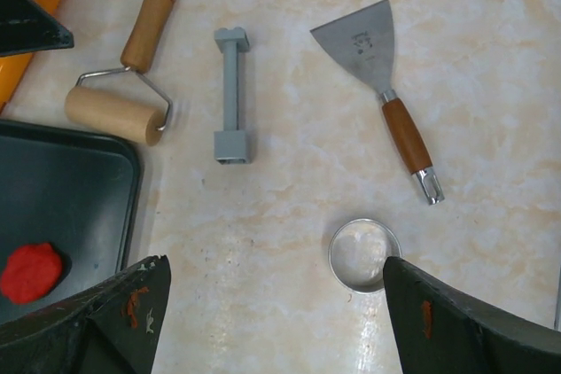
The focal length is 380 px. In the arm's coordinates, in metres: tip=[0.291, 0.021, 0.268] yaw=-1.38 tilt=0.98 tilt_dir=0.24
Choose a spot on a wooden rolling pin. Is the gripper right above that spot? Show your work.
Wooden rolling pin: at (122, 118)
Where the gripper would land: (295, 255)
Error right in the image ≈ -0.172 m
Error up in the image ≈ 0.138 m
Image right, in the arm's axes = (cos(yaw), sin(yaw)) = (cos(-1.38), sin(-1.38)) = (0.190, -0.982)
Image up, in the arm's axes = (-sin(yaw), cos(yaw)) = (0.982, 0.190)
Move = error right × image right + error up × image up = -0.172 × (0.190, -0.982) + 0.138 × (0.982, 0.190) = (0.103, 0.195) m
Target = tip + move = (0.291, 0.021) + (0.103, 0.195) = (0.394, 0.216) m
Length of the move = √(0.103² + 0.195²) = 0.221 m
Lined up (within 0.02 m)? 0.221 ≥ 0.02, so no
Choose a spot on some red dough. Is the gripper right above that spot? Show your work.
Red dough: at (31, 273)
Where the gripper would land: (295, 255)
Error right in the image ≈ -0.283 m
Error up in the image ≈ -0.020 m
Image right, in the arm's axes = (cos(yaw), sin(yaw)) = (cos(-1.38), sin(-1.38)) = (0.190, -0.982)
Image up, in the arm's axes = (-sin(yaw), cos(yaw)) = (0.982, 0.190)
Move = error right × image right + error up × image up = -0.283 × (0.190, -0.982) + (-0.020) × (0.982, 0.190) = (-0.073, 0.274) m
Target = tip + move = (0.291, 0.021) + (-0.073, 0.274) = (0.218, 0.295) m
Length of the move = √((-0.073)² + 0.274²) = 0.284 m
Lined up (within 0.02 m)? 0.284 ≥ 0.02, so no
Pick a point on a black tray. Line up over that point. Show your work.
Black tray: at (26, 184)
Where the gripper would land: (295, 255)
Error right in the image ≈ -0.305 m
Error up in the image ≈ 0.079 m
Image right, in the arm's axes = (cos(yaw), sin(yaw)) = (cos(-1.38), sin(-1.38)) = (0.190, -0.982)
Image up, in the arm's axes = (-sin(yaw), cos(yaw)) = (0.982, 0.190)
Move = error right × image right + error up × image up = -0.305 × (0.190, -0.982) + 0.079 × (0.982, 0.190) = (0.020, 0.315) m
Target = tip + move = (0.291, 0.021) + (0.020, 0.315) = (0.311, 0.336) m
Length of the move = √(0.020² + 0.315²) = 0.316 m
Lined up to begin with (within 0.02 m)? 0.316 ≥ 0.02, so no
